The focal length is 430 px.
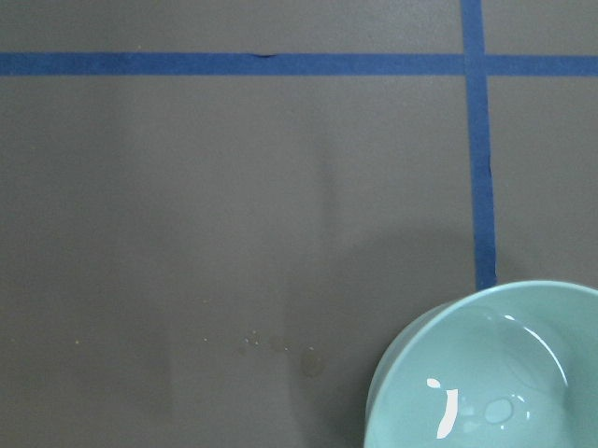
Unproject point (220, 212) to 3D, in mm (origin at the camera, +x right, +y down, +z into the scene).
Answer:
(-34, -6, 185)

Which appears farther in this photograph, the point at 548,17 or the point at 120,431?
the point at 548,17

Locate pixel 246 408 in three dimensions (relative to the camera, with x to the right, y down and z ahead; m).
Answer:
(-0.022, 0.077, 0.182)

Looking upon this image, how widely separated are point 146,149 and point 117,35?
0.168 ft

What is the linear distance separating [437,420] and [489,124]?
0.430 ft

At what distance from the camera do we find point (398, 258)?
0.621 ft

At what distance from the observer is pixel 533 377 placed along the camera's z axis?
0.609ft

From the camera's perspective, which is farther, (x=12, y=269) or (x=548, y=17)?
(x=548, y=17)

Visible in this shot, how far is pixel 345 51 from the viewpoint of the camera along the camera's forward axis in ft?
0.629

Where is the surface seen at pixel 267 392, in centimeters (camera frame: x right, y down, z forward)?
(-1.3, 7.0, 18.3)

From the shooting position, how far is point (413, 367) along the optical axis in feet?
0.597

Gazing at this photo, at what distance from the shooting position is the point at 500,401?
185 millimetres

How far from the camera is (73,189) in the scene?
0.181 meters

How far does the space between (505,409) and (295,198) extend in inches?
5.03

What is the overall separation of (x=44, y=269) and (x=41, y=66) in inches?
3.37

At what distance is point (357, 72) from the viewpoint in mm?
192

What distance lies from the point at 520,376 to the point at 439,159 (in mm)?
100

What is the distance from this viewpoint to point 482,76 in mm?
196

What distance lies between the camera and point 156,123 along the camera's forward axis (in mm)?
185

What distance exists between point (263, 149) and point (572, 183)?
5.53 inches
